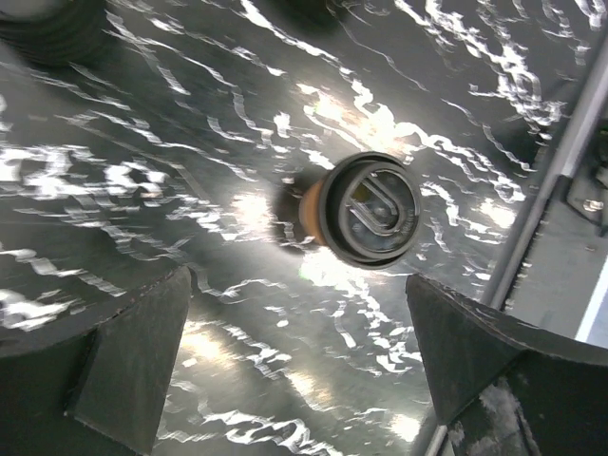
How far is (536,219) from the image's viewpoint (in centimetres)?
44.8

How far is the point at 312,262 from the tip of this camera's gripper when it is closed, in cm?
21.5

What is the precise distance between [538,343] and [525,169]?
0.431 m

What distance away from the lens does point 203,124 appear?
330mm

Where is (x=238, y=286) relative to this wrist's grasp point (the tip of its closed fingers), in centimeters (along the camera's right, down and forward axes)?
(-5.9, 3.1, 19.4)

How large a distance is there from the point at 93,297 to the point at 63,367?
0.275 m

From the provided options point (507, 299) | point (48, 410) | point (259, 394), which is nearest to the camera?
point (48, 410)

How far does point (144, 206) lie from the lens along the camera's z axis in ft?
1.043

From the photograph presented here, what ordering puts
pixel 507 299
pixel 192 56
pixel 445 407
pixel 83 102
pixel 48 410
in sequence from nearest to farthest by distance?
pixel 48 410
pixel 445 407
pixel 83 102
pixel 192 56
pixel 507 299

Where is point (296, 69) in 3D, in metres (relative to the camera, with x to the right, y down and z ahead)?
(-0.008, -0.155, 0.354)

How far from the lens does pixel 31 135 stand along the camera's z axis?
29.2 centimetres

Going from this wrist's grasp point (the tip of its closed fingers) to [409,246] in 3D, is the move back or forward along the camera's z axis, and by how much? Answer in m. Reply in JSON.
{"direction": "forward", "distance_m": 0.126}

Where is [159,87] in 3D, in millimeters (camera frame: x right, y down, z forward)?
(-127, -125, 319)

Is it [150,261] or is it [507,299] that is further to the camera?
[507,299]

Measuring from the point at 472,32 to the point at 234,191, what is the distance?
0.323m

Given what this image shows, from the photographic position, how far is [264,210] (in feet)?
1.143

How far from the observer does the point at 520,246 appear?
441 millimetres

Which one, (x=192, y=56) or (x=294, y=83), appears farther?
(x=294, y=83)

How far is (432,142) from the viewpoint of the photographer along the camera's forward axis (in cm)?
40.0

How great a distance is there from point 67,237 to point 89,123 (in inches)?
3.77

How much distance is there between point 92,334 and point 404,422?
1.308ft

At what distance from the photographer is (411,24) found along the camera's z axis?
389 mm

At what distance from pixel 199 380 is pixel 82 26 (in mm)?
299

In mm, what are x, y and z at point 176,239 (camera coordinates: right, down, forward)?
(-114, 7, 326)

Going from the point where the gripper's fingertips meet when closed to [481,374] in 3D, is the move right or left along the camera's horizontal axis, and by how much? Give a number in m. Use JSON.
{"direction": "right", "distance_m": 0.045}

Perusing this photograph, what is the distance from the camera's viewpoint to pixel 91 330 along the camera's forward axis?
8.1 centimetres
